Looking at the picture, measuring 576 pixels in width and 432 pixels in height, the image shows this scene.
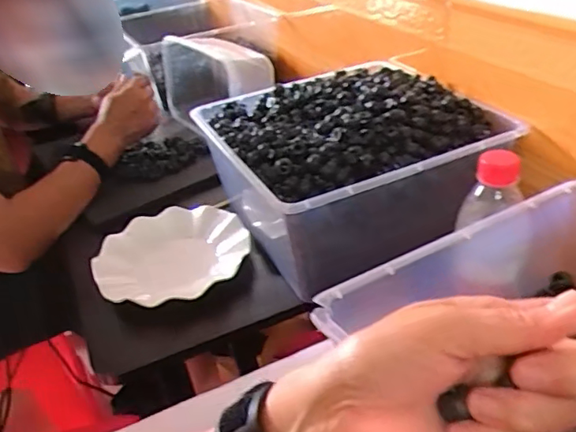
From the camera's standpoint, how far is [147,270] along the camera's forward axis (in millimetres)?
652

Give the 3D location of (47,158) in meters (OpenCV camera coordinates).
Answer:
(-0.392, -0.095, 0.897)

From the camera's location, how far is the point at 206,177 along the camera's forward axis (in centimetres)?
79.6

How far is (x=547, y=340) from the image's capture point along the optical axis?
0.23 meters

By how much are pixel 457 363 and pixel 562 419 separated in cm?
4.7

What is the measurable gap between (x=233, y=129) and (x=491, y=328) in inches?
17.86

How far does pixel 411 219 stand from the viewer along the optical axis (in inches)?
22.36

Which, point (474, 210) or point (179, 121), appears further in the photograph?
point (179, 121)

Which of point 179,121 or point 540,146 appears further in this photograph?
point 179,121

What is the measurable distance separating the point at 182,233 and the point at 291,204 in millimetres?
252

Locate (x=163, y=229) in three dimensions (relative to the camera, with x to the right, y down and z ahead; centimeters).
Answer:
(-16.0, 1.7, 70.9)

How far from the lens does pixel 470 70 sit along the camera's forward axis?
2.091 feet

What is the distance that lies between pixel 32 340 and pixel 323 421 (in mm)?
801

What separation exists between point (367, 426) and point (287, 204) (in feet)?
0.93

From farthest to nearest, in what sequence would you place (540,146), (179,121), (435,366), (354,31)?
(354,31) > (179,121) > (540,146) > (435,366)

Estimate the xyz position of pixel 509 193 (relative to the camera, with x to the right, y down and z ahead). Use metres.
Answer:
(0.185, -0.019, 0.459)

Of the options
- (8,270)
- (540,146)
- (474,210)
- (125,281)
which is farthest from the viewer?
(8,270)

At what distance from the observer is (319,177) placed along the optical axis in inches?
21.20

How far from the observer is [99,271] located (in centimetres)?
64.3

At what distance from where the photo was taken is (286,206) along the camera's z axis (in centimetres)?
49.8

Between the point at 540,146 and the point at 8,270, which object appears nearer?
the point at 540,146

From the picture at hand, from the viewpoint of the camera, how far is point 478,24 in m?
0.59

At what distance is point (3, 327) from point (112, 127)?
379mm
